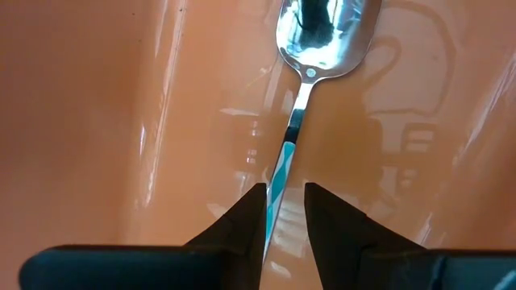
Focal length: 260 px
1. How far must I push the gripper forward so the fingertips line up with the spoon seen at <310, 55>? Measure in metres. Leave out the unit.
0.022
2. Side offset from my fingertips to the spoon seen at <310, 55>? Measure in metres.
0.011 to the right
3. Estimate the vertical offset, in the gripper's frame, from the end-effector axis to the spoon seen at <310, 55>. Measure in metres.
0.054 up
